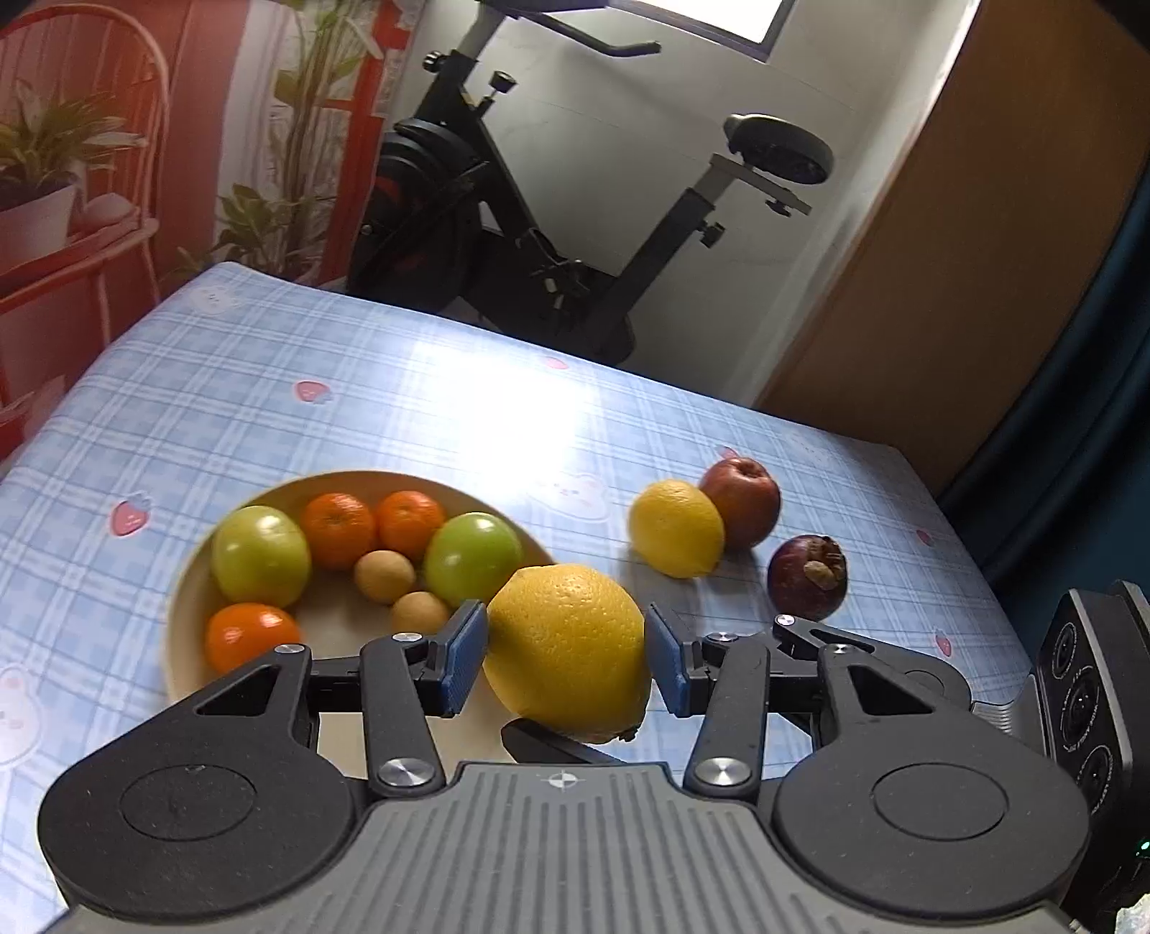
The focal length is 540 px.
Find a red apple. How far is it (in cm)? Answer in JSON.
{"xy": [739, 500], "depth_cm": 31.5}
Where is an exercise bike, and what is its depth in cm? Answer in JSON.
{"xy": [506, 201], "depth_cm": 87.6}
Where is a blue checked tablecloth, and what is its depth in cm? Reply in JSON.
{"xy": [359, 402], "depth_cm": 31.7}
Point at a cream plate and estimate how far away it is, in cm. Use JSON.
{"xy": [183, 611], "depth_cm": 16.5}
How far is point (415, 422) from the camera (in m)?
0.323
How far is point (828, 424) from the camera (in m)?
0.626
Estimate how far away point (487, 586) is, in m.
0.217
